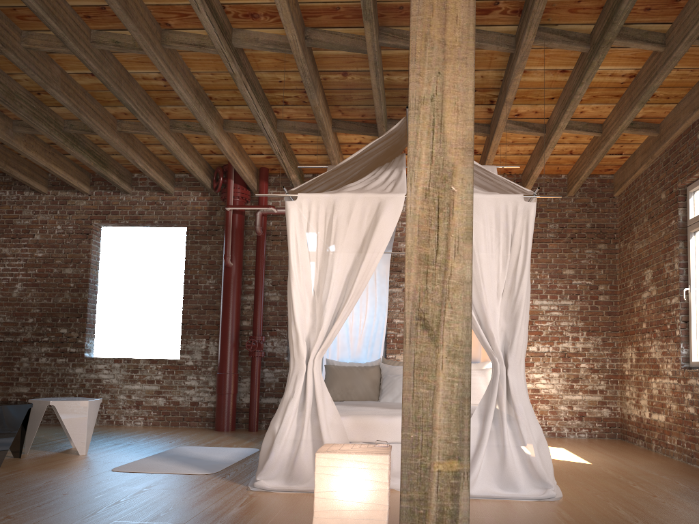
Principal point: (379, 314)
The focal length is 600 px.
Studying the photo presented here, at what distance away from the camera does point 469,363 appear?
2.52m

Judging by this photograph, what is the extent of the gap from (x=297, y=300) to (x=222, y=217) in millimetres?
4219

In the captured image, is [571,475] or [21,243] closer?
[571,475]

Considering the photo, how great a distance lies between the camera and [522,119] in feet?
20.7

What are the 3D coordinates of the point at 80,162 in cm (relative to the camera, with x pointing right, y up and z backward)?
(-387, 196, -779)

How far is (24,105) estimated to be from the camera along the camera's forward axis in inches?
232

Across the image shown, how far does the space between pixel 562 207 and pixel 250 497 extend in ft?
18.5

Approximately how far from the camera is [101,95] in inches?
236

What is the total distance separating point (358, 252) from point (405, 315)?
6.16ft

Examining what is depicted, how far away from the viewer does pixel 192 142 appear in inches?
278

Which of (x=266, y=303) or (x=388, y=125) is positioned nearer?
(x=388, y=125)

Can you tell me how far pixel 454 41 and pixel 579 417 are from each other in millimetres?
5917

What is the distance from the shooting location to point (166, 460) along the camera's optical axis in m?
5.15

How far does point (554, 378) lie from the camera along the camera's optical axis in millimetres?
7600

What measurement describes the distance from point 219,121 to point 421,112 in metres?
4.30

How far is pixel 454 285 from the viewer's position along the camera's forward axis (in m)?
2.55

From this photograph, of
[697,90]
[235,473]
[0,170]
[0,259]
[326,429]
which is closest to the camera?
[326,429]

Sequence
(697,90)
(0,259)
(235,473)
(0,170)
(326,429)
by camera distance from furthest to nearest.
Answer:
(0,259) > (0,170) > (697,90) > (235,473) > (326,429)

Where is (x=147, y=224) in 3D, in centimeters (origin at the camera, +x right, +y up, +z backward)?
(-315, 121, -817)

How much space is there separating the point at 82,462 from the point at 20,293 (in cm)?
416

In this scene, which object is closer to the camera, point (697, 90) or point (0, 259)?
point (697, 90)

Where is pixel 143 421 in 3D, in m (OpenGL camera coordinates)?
(-3.08, -1.40, -7.85)

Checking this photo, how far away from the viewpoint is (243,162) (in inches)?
284
